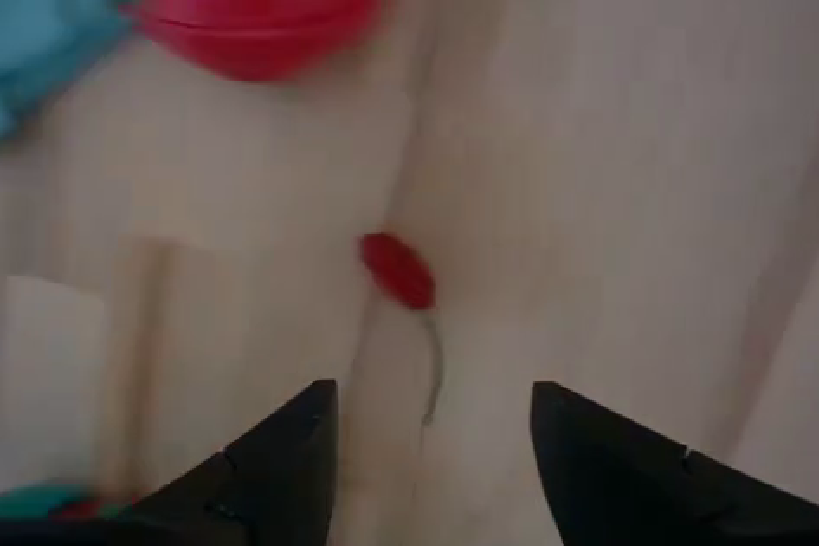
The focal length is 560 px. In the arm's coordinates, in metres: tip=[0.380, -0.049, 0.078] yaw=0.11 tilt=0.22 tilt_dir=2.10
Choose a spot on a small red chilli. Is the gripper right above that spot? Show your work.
Small red chilli: pixel (402, 276)
Where the gripper would land: (438, 332)
Gap right in the picture ≈ -0.012 m
Gap up in the picture ≈ 0.020 m
Picture right, in the arm's axes = (cos(yaw), sin(yaw)) = (cos(0.11), sin(0.11)) = (0.994, 0.110)
Picture up, in the arm's axes = (-sin(yaw), cos(yaw)) = (-0.110, 0.994)
Move = gap right · picture right + gap up · picture up = -0.012 · (0.994, 0.110) + 0.020 · (-0.110, 0.994) = (-0.014, 0.019) m
Target = tip + move = (0.380, -0.049) + (-0.014, 0.019) = (0.366, -0.030) m
Length of the move = √((-0.014)² + 0.019²) = 0.024 m
Lined up (within 0.02 m)? 0.024 ≥ 0.02, so no
